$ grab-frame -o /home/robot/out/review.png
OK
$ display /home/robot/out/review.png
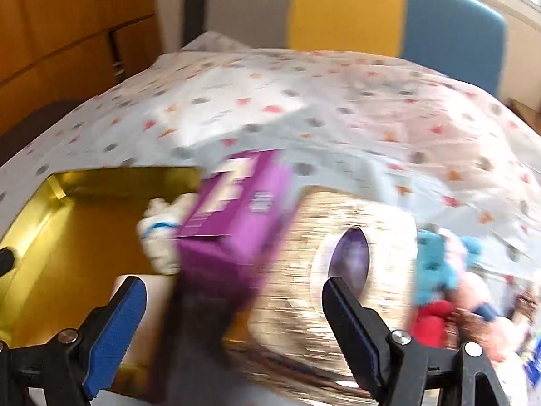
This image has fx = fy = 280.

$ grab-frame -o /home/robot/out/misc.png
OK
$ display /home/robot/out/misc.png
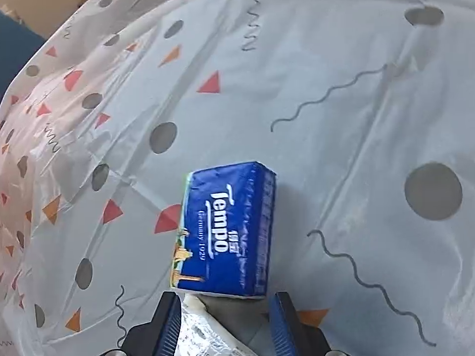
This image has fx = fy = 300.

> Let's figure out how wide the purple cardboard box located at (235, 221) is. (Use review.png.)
2.8 inches
